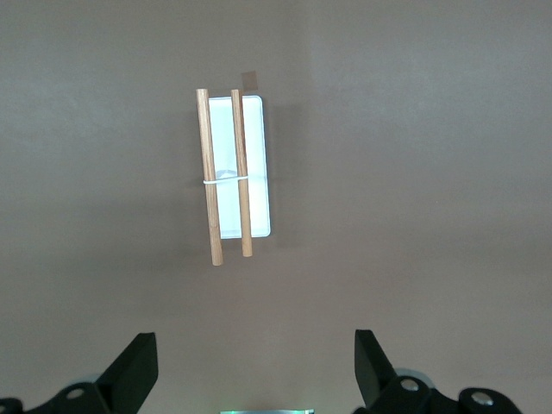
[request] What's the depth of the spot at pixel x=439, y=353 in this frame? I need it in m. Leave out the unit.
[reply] 0.66
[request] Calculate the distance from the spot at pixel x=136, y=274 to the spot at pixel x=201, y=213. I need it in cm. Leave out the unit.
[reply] 17
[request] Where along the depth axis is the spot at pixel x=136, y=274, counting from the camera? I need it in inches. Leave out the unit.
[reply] 24
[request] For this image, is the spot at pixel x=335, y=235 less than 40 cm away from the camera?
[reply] Nope
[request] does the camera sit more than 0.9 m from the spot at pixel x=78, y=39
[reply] Nope
